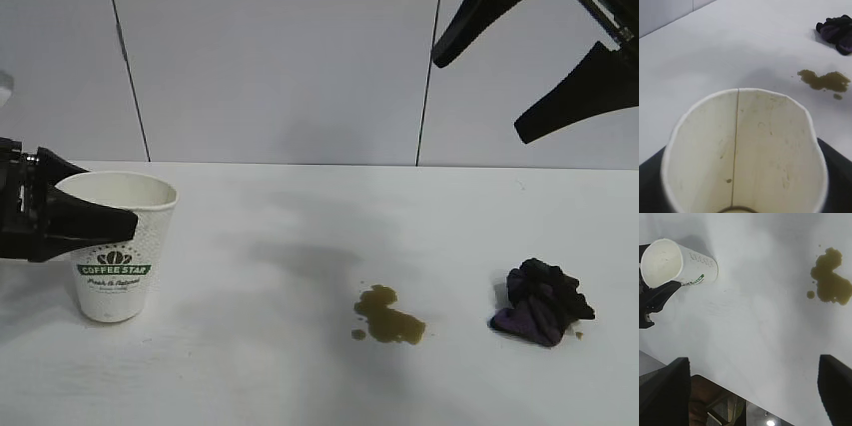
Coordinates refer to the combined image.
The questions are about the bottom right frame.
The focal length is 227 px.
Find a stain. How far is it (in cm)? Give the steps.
Location: (830, 279)
Endpoints: (821, 255), (842, 304)
Apparent size = √((842 − 821)² + (304 − 255)²) = 53 px
Actual size ≈ 7.1 cm
Distance from the camera = focal length × actual size ÷ apparent size = 227 × 7.1 ÷ 53 = 30.4 cm
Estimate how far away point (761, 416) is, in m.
0.416
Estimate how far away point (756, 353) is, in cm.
39.8
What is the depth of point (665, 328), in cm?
56.0
